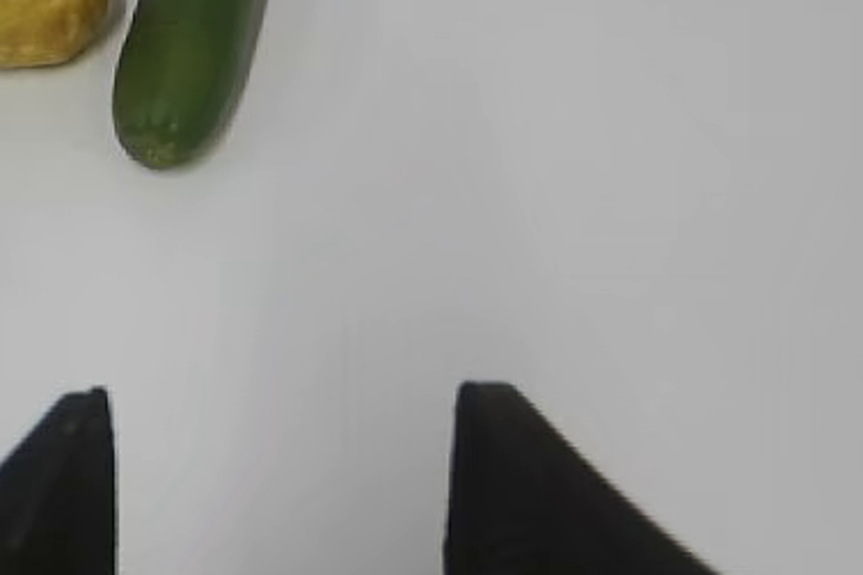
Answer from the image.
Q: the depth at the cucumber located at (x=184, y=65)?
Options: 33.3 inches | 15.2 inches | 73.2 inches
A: 15.2 inches
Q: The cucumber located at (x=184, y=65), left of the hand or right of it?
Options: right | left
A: left
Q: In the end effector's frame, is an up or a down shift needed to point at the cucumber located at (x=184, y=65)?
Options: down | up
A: down
